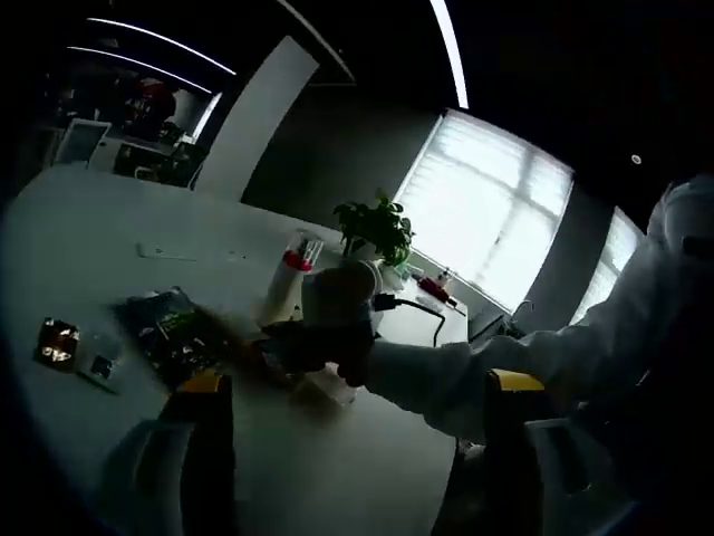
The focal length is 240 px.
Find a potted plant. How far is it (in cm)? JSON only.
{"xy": [374, 229], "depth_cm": 101.4}
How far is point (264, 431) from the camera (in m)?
0.181
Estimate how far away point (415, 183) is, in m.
2.495
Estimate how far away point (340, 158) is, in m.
2.824
